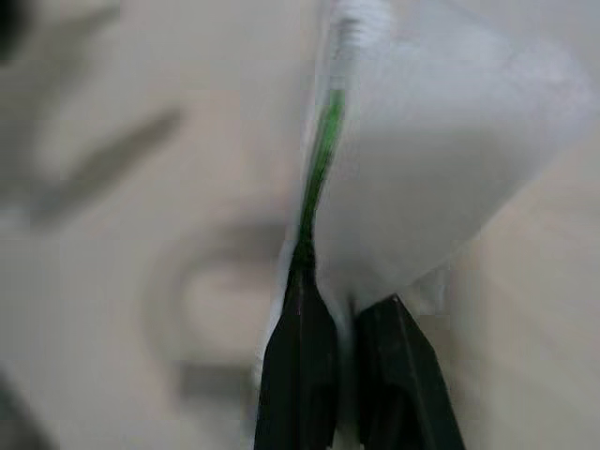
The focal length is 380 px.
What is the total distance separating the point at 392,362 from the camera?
0.212ft

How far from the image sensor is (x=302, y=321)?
0.062m

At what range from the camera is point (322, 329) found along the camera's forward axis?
6.6cm

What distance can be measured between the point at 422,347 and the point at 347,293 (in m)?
0.016

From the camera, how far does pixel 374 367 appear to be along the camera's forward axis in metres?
0.066

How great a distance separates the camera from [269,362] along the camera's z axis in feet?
0.216

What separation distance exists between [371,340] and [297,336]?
16mm

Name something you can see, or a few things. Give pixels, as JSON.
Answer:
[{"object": "small white plastic wrapper", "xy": [442, 159]}]

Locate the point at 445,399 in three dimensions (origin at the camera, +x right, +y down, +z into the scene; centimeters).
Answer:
(2.3, 2.9, 6.2)

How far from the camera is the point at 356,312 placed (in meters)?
0.071

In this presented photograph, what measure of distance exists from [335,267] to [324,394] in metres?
0.022

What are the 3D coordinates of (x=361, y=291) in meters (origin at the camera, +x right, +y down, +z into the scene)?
(0.011, 0.013, 0.072)

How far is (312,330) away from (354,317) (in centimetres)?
1.3

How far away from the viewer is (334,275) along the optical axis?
0.070m

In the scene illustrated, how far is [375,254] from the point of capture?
0.243 ft
